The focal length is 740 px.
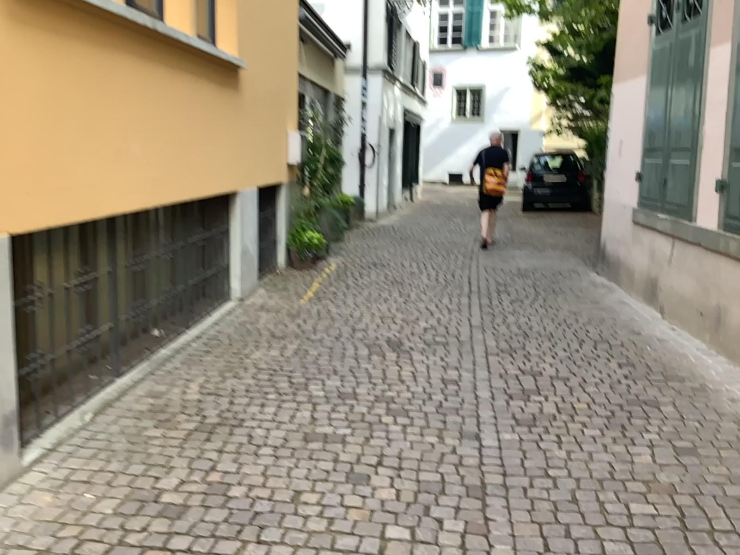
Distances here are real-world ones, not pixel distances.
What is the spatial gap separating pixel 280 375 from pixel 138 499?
1660mm

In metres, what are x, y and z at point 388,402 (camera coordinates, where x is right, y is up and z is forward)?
(0.10, -0.70, 4.16)

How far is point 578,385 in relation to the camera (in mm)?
4553

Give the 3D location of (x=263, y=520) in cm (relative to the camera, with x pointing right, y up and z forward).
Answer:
(-41, -93, 283)

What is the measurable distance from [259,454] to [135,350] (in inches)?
55.7

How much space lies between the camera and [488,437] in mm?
3727

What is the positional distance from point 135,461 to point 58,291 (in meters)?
0.91

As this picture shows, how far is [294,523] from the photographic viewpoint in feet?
9.25

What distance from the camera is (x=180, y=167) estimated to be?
490cm

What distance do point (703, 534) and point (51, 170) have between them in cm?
306

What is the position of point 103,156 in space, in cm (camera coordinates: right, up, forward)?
(-136, 62, 378)

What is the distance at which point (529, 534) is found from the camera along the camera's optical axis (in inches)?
111

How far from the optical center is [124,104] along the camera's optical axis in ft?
13.1

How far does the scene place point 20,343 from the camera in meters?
3.25

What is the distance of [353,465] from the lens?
3.36 metres

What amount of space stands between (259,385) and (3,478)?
5.28ft

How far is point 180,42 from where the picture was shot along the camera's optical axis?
477 cm

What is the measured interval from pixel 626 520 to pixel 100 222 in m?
2.97
